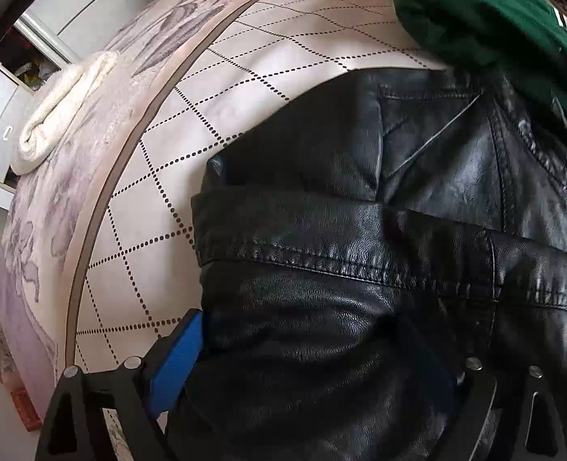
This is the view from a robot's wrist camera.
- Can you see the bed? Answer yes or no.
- yes
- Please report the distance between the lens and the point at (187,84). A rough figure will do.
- 228 mm
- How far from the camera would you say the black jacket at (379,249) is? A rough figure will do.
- 106 mm
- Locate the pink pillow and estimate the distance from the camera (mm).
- I can't tell, because I don't see any pink pillow.
